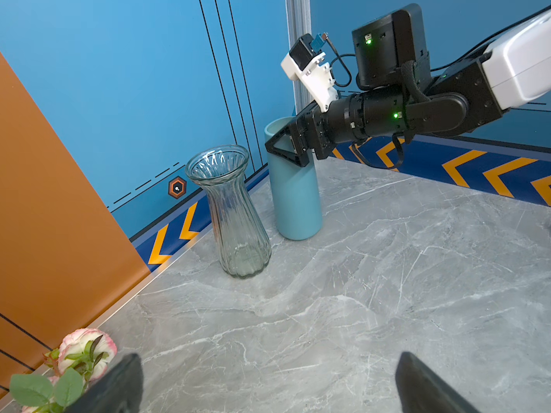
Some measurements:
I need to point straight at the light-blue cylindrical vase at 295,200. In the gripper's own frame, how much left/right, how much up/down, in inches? Right by 2.1 inches, down by 3.9 inches
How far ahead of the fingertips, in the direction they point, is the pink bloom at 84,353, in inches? 8.3 inches
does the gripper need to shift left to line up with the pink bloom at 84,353 Yes
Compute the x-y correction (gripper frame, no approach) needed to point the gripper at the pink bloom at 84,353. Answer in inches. Left by 11.0 inches, down by 10.3 inches
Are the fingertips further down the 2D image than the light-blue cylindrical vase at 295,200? Yes
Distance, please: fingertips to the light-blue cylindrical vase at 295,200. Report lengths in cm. 39.8 centimetres
